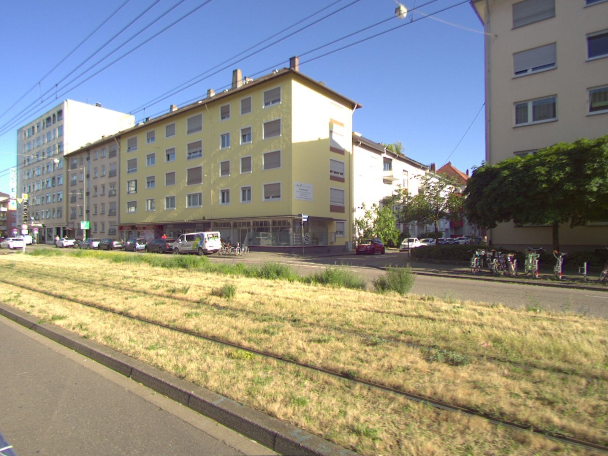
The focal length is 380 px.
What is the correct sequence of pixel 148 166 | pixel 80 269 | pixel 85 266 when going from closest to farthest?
pixel 80 269, pixel 85 266, pixel 148 166

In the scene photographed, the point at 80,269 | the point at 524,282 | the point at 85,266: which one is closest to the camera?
the point at 524,282

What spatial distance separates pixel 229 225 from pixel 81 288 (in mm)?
28308

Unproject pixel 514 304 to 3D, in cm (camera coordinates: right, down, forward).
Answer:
(483, 172, 916)

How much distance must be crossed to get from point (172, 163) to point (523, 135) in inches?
1377

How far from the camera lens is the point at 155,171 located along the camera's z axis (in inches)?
1800

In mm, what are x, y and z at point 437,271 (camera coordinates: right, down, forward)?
(5984, 1935, 17707)

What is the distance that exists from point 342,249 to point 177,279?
93.5ft

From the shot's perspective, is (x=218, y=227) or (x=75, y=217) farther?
(x=75, y=217)

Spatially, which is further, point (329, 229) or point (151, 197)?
point (151, 197)

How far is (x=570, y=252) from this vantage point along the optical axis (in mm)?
21191

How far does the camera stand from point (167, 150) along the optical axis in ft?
145

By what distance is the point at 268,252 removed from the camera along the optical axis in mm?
34022

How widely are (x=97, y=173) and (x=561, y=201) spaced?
57918 mm

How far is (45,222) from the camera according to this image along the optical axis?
67.8 m

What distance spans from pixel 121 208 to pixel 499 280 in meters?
49.0

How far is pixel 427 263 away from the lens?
842 inches

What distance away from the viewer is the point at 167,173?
1739 inches

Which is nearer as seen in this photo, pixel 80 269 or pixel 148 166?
pixel 80 269

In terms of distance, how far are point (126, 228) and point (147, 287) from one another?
44802 millimetres

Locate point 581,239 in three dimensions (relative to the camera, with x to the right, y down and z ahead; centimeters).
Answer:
(1437, 57, 2089)

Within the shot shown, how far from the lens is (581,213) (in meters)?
17.2

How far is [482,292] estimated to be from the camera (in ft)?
38.5
